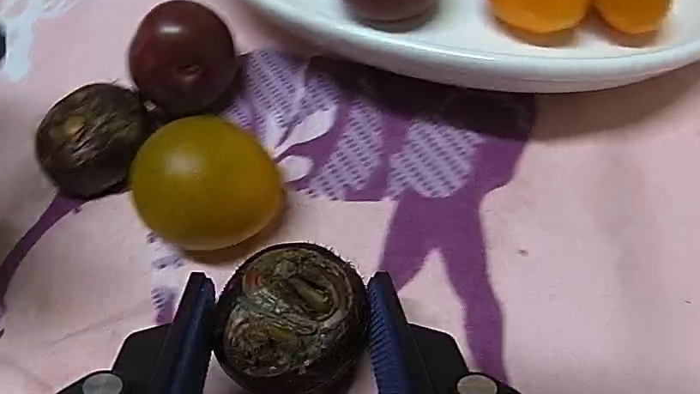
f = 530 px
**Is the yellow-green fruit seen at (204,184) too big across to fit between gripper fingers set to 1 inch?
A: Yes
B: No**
A

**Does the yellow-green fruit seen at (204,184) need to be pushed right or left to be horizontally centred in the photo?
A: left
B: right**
B

